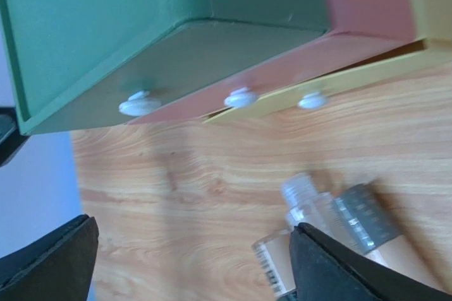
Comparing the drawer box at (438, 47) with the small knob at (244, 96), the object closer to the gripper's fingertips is the small knob.
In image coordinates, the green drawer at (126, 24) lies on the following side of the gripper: left.
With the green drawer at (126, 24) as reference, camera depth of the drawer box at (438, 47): farther.
